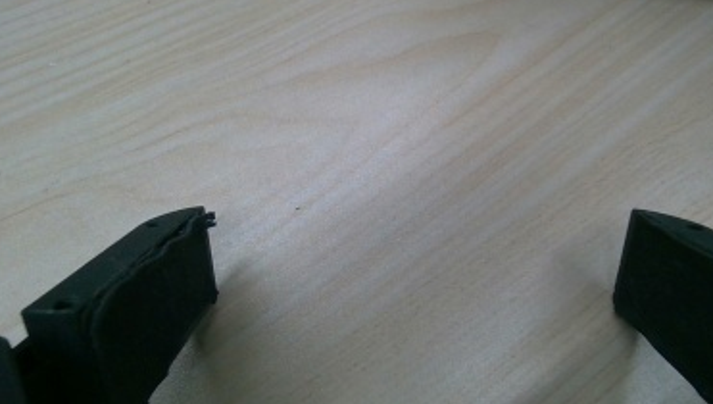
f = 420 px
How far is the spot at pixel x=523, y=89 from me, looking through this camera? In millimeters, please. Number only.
122
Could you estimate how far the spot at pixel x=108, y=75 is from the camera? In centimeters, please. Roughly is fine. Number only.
13
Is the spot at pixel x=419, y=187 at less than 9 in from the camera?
yes
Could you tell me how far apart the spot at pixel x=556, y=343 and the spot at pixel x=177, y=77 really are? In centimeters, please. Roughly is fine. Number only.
13
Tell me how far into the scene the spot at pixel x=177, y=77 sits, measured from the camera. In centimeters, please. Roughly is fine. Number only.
13
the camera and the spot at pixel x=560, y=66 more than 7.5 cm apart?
yes
